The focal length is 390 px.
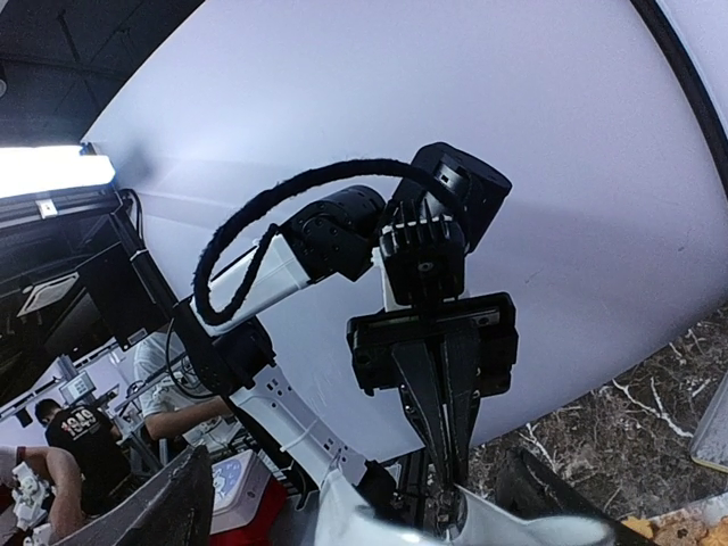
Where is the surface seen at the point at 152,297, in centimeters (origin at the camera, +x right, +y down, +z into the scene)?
(-39.6, 4.6, 70.1)

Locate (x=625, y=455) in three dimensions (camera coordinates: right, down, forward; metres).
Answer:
(0.352, 0.235, 0.383)

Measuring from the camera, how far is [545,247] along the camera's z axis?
55.3 centimetres

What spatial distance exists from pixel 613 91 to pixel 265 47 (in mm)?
564

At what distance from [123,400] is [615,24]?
396.8 centimetres

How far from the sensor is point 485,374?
234mm

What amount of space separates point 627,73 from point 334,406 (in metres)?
0.780

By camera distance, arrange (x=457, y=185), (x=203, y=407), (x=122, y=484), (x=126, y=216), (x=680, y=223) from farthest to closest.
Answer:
(x=122, y=484)
(x=203, y=407)
(x=126, y=216)
(x=680, y=223)
(x=457, y=185)

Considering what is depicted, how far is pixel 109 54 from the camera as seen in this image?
2.309m

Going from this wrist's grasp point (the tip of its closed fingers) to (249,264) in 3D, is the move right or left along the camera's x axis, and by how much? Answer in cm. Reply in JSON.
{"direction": "left", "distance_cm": 9.8}

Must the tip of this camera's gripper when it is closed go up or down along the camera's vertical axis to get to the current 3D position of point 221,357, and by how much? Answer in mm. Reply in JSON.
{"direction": "down", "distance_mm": 44}

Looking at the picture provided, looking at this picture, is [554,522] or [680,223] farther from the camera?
[680,223]

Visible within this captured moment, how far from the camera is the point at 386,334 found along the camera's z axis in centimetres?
22.0

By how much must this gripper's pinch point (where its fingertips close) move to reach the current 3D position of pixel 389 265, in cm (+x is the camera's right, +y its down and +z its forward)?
(1.5, -5.6, 7.4)

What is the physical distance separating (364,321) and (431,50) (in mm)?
472

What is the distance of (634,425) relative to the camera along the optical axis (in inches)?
16.27

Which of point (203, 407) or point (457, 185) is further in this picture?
point (203, 407)

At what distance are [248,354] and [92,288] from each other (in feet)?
1.833

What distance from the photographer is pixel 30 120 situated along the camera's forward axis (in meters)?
2.126

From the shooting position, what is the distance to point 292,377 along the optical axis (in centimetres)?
71.5

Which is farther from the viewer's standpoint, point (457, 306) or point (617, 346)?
point (617, 346)

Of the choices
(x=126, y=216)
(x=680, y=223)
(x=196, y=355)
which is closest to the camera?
(x=196, y=355)

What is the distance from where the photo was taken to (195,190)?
652 mm

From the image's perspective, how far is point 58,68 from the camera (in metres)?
2.009

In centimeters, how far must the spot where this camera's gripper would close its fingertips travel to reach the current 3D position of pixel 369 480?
43.1

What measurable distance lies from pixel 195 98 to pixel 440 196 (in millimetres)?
613

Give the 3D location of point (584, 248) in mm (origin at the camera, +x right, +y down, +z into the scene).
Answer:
(362, -40, 539)
